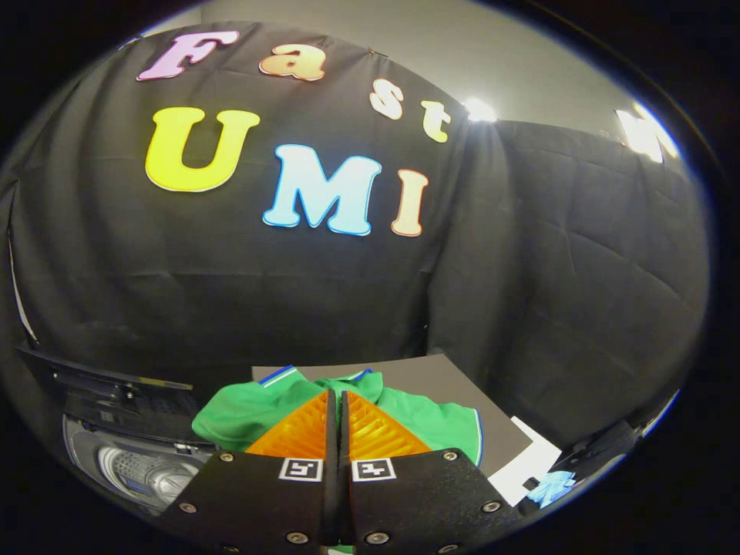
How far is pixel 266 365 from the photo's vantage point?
0.811 meters

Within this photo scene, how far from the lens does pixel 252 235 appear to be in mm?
683

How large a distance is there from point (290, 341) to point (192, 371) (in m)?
0.388

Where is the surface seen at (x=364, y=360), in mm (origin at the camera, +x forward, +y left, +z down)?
(1088, 17, 429)

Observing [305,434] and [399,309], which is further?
[399,309]

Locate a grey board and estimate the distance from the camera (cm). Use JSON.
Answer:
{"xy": [438, 381], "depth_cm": 37.3}

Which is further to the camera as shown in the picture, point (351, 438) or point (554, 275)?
point (554, 275)

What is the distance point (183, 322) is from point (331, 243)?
562mm

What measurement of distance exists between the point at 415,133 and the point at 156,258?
1053 mm

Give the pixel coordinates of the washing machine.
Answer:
(137,462)

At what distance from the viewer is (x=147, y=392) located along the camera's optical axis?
17.8cm

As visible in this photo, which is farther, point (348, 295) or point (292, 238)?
point (348, 295)

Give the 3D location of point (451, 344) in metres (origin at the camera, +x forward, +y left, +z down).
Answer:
(1.035, -0.362, 0.329)

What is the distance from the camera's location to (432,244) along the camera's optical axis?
106.9 cm

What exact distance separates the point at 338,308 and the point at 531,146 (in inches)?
48.47

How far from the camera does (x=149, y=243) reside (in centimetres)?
49.4

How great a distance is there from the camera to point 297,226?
745 mm

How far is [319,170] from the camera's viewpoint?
2.356 feet

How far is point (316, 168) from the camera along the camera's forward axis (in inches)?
28.03
